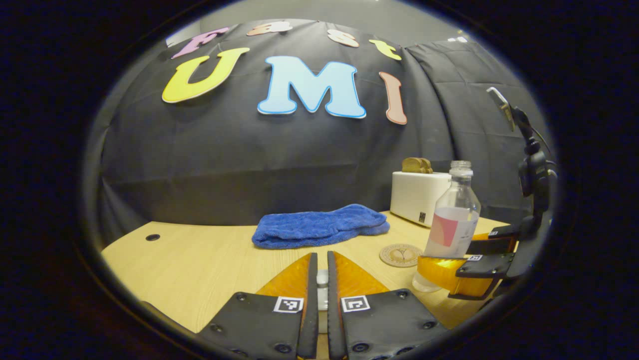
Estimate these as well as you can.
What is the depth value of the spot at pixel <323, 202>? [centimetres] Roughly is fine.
52 centimetres
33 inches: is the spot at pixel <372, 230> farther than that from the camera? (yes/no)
No
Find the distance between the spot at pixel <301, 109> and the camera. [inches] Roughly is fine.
19 inches
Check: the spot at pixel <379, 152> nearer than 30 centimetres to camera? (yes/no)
No
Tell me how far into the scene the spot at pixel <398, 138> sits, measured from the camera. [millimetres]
574 millimetres
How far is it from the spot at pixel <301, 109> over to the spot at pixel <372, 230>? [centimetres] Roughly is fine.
47 centimetres
